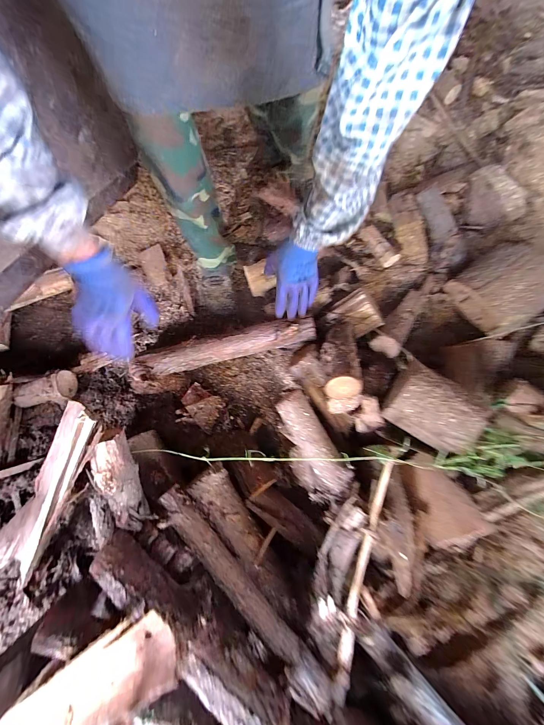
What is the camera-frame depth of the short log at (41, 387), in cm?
74.7
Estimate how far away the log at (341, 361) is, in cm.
64.6
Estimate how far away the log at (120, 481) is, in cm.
54.9
